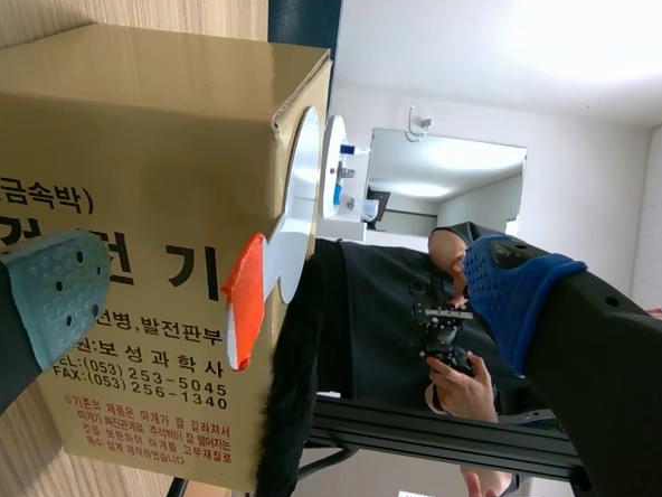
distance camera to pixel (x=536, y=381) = 0.091 metres
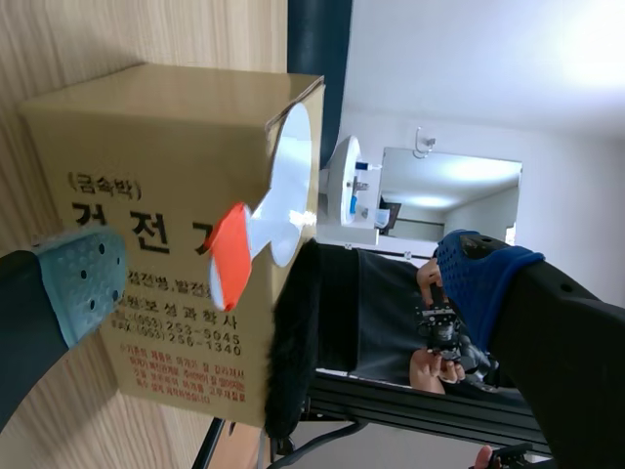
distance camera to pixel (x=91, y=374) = 0.209 metres
